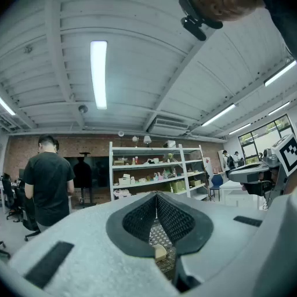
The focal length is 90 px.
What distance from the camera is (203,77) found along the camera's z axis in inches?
51.71

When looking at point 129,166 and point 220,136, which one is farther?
point 220,136

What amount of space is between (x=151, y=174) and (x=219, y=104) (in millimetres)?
3048

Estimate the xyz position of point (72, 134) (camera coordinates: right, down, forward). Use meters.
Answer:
(-2.305, -0.426, 2.185)

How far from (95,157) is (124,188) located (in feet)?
3.470

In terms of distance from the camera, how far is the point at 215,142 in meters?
4.504

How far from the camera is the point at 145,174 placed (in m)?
2.568

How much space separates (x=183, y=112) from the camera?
2473 mm

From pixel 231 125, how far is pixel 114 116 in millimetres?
5031

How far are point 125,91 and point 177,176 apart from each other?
2.570m

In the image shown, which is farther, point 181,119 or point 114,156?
point 181,119

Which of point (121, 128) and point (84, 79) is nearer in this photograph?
point (84, 79)

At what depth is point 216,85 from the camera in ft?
4.687

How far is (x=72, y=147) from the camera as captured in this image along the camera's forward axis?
6.879 ft

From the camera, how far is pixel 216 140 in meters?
4.190

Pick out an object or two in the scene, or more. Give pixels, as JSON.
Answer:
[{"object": "container", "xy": [160, 251]}]

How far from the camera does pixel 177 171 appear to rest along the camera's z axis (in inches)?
114.73

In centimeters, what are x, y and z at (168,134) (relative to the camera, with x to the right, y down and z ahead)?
(76.5, -51.0, 318.4)
